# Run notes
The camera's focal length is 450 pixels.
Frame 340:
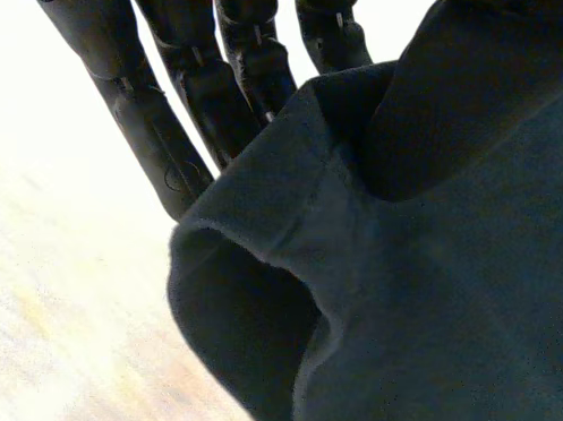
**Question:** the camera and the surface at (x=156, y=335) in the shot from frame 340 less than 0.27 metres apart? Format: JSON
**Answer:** {"result": false}

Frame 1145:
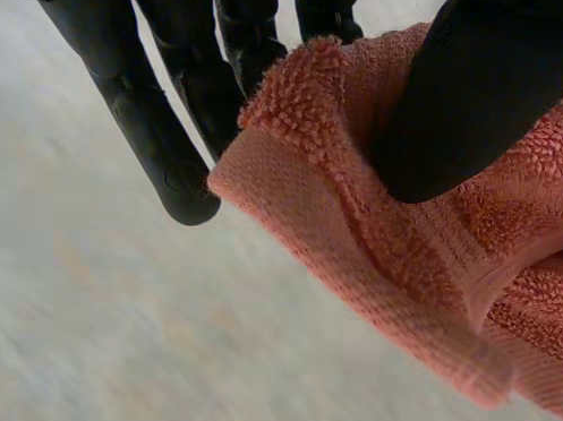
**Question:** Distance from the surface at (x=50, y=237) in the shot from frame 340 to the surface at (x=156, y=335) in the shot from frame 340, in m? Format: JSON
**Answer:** {"result_m": 0.194}

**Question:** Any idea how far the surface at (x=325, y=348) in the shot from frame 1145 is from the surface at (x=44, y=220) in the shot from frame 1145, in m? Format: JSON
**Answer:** {"result_m": 0.394}

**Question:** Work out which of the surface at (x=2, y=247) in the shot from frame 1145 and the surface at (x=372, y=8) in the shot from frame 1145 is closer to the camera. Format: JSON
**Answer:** {"result": "surface at (x=2, y=247) in the shot from frame 1145"}

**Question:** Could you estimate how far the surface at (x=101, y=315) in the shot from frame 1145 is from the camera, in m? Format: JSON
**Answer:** {"result_m": 0.558}

